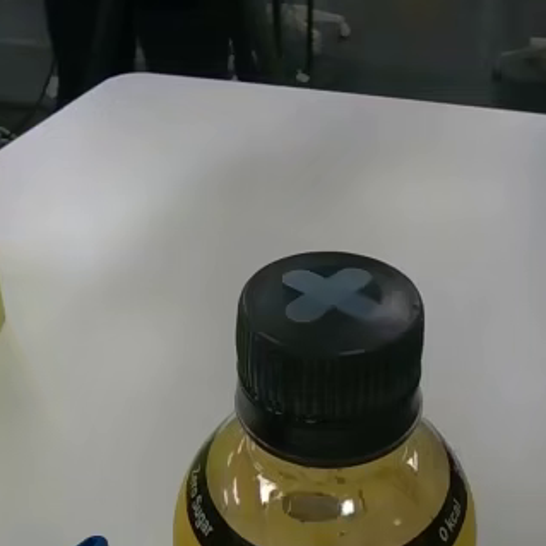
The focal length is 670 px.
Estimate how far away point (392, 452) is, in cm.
11.4
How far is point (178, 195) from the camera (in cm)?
58.0
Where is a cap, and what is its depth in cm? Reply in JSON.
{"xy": [314, 356], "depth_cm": 9.7}
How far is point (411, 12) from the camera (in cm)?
422.5
